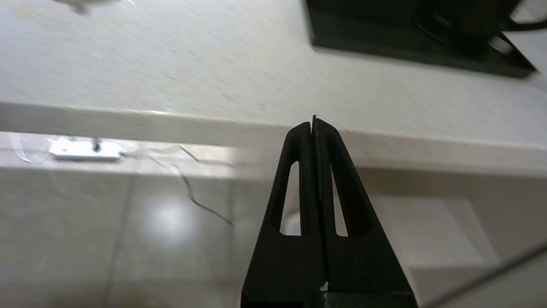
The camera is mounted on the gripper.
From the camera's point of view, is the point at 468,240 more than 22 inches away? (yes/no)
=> yes
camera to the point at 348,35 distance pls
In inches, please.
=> About 16.9 inches.
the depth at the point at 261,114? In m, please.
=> Around 0.321 metres.
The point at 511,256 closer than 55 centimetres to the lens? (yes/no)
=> no
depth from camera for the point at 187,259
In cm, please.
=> Around 113.5 centimetres.
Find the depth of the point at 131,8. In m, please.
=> About 0.385 metres from the camera.
